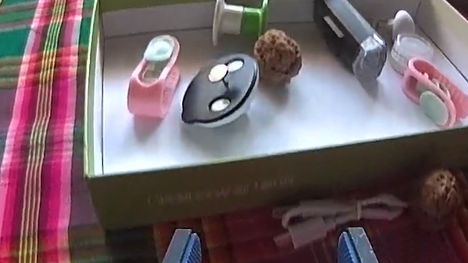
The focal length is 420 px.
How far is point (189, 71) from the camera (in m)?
0.239
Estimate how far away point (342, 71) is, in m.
0.256
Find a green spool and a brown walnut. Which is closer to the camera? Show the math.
Green spool: pixel (250, 16), depth ≈ 24.1 cm
Brown walnut: pixel (277, 56), depth ≈ 21.9 cm
Compare the depths: 21.9 < 24.1
Closer: brown walnut
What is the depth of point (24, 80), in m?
0.221
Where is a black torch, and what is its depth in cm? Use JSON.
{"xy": [350, 43], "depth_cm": 24.4}
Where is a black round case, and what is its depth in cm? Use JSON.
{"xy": [218, 97], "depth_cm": 20.0}
